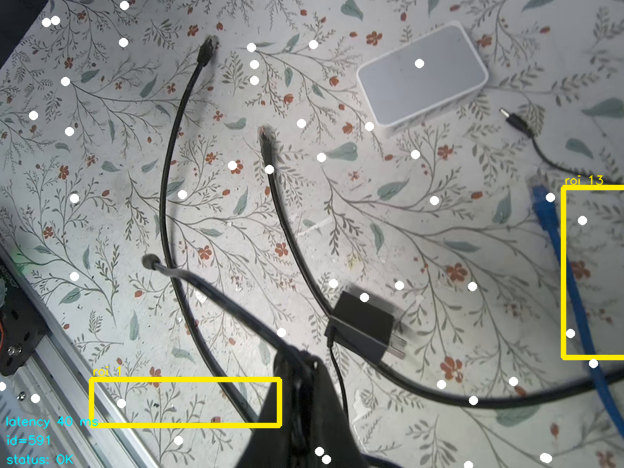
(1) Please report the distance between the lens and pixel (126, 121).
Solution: About 33.6 cm
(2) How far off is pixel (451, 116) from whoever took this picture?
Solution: About 25.8 cm
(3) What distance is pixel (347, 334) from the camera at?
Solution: About 22.7 cm
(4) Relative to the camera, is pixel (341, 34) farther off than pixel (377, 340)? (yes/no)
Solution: Yes
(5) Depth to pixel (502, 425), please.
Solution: About 21.6 cm
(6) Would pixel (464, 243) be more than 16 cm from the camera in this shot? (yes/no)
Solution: Yes
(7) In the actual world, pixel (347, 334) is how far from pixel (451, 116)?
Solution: About 21.8 cm
